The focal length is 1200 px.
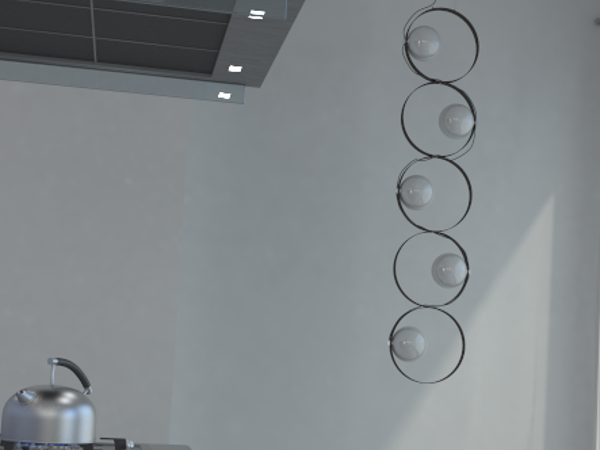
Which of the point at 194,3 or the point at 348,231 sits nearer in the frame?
the point at 194,3

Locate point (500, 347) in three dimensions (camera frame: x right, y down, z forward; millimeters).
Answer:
(1020, 623, 6035)

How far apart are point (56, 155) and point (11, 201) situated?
0.25m

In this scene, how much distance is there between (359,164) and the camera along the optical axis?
6032 mm

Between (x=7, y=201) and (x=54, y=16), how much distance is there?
181cm

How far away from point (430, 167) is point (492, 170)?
13.0 inches

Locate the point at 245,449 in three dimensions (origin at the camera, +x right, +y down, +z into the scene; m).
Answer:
(-0.26, 1.08, 5.79)

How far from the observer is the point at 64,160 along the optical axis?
4.96m

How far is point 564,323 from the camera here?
6.10m

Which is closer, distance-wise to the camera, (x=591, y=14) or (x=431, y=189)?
(x=431, y=189)

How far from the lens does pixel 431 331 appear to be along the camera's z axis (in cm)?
599

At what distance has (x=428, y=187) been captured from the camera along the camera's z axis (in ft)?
17.5

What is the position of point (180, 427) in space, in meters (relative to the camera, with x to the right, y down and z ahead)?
(-0.57, 0.97, 5.75)

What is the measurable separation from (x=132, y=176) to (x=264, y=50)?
1.74 metres

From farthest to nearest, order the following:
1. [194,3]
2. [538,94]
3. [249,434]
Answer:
1. [538,94]
2. [249,434]
3. [194,3]

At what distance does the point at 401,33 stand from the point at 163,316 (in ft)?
6.87

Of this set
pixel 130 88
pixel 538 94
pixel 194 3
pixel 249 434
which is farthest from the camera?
pixel 538 94

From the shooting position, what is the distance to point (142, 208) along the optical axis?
4986 millimetres

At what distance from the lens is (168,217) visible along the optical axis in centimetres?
500

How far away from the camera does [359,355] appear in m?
5.92

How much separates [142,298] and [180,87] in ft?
4.66

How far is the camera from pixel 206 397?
19.0 feet

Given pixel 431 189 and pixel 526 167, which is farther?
pixel 526 167
